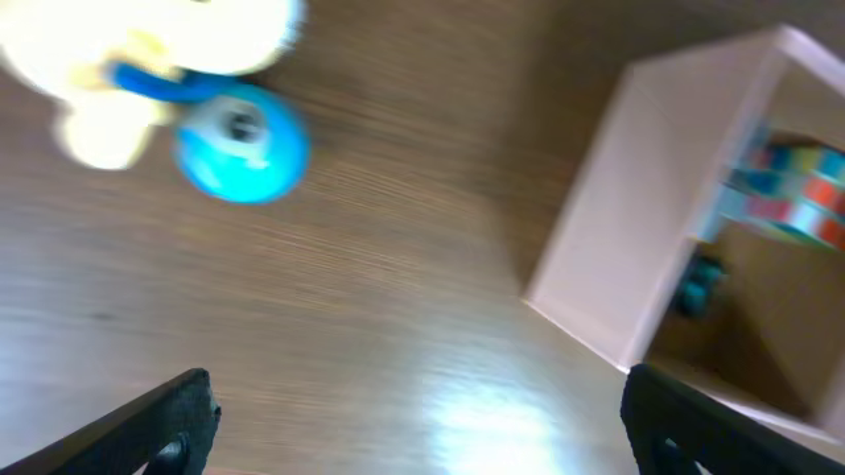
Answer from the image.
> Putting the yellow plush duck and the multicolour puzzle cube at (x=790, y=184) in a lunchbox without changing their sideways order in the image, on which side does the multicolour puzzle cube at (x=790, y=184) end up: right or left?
right
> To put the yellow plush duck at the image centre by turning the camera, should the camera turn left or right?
left
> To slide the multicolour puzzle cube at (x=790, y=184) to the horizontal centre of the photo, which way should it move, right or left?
left
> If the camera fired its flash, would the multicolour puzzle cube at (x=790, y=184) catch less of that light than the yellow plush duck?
yes
